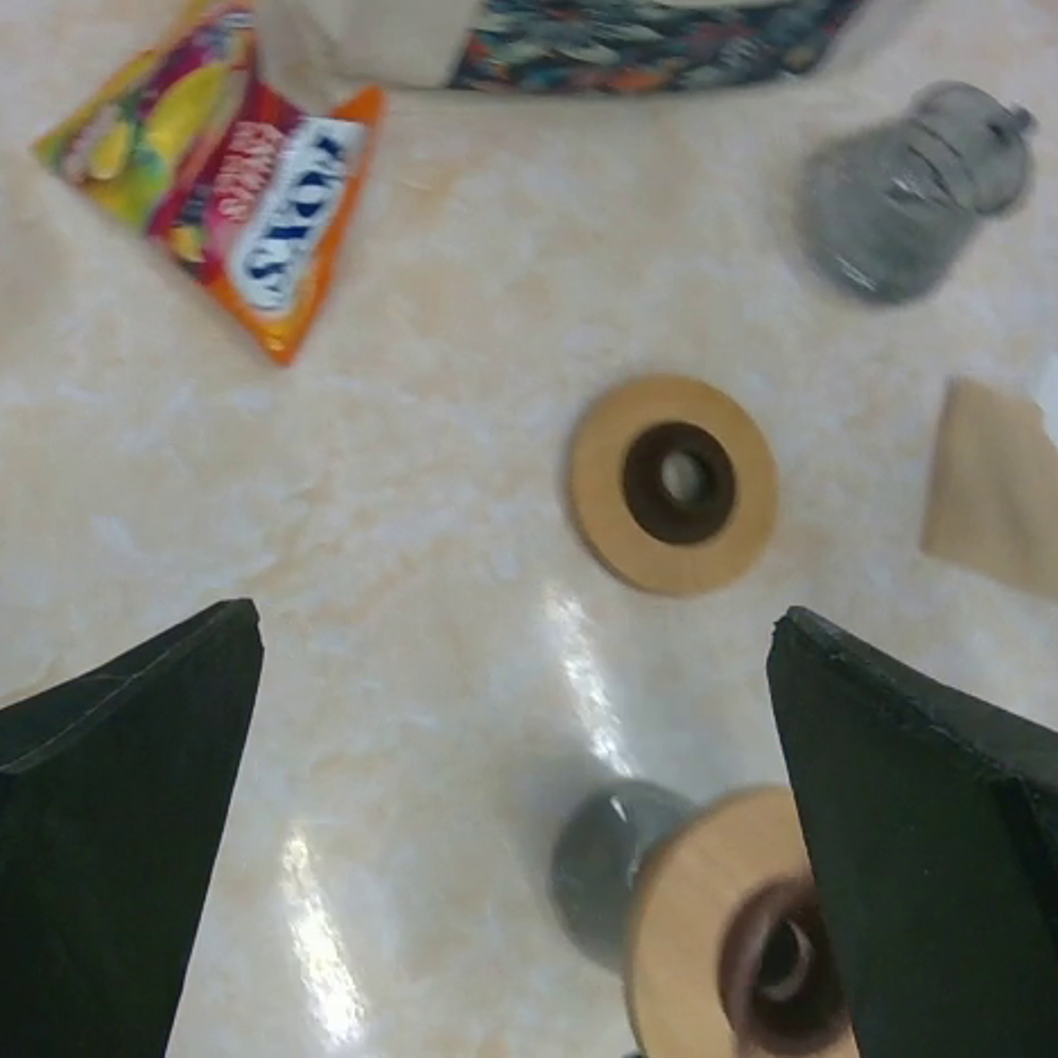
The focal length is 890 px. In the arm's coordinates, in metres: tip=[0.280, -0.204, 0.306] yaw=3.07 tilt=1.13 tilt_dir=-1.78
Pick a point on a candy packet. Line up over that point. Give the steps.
Candy packet: pixel (243, 181)
Going straight down, the gripper lands at: (348, 696)
Gap right in the picture ≈ -0.062 m
Gap up in the picture ≈ 0.216 m
Picture right, in the arm's axes = (cos(yaw), sin(yaw)) = (cos(3.07), sin(3.07)) = (-0.997, 0.072)
Picture up, in the arm's axes = (-sin(yaw), cos(yaw)) = (-0.072, -0.997)
Move = gap right * picture right + gap up * picture up = -0.062 * (-0.997, 0.072) + 0.216 * (-0.072, -0.997) = (0.046, -0.220) m
Goal = tip + move = (0.280, -0.204) + (0.046, -0.220) = (0.326, -0.424) m
Length of the move = sqrt(0.046^2 + (-0.220)^2) = 0.225 m
Lined up before moving (within 0.02 m)? 0.225 >= 0.02, so no
